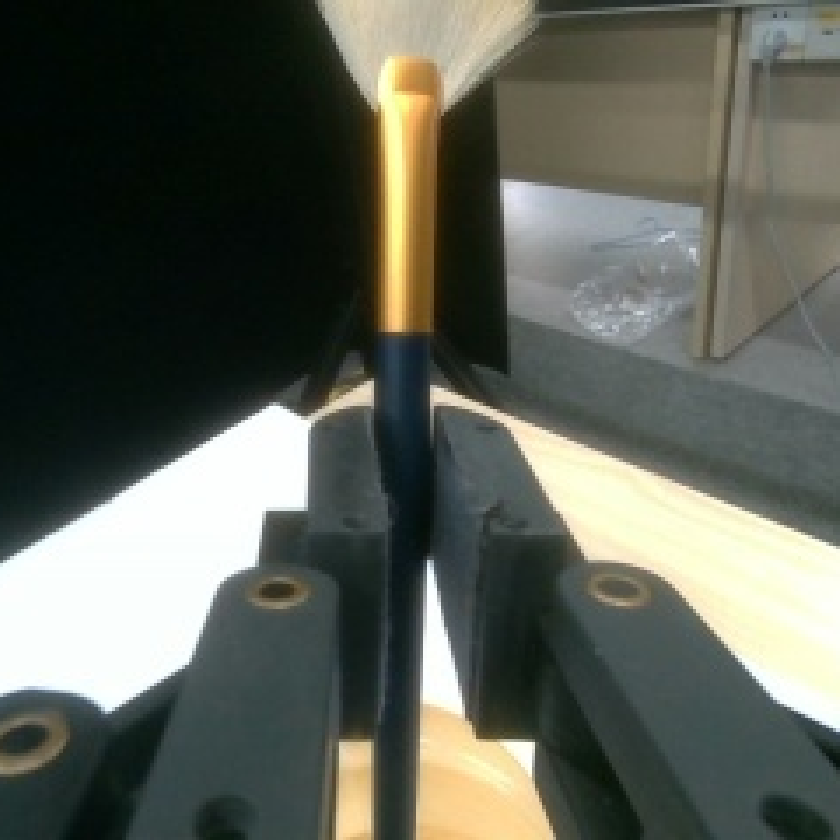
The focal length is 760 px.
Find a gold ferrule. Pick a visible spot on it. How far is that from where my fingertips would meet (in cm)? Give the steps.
Where the fingertips would meet: at (390, 478), depth ≈ 11.2 cm
Gold ferrule: at (407, 78), depth ≈ 8.0 cm
Forward = object depth - fingertip depth = 8.0 - 11.2 = -3.2 cm
Right of the fingertips ≈ -0.1 cm
Down from the fingertips ≈ -4.4 cm
Total distance = sqrt(forward^2 + right^2 + down^2) = sqrt((-3.2)^2 + (-0.1)^2 + (-4.4)^2) = 5.4 cm
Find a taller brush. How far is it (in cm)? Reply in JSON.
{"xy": [460, 33], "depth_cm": 8.3}
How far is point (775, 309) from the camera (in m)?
1.519
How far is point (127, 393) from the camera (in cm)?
42.5
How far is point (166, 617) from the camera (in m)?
0.342
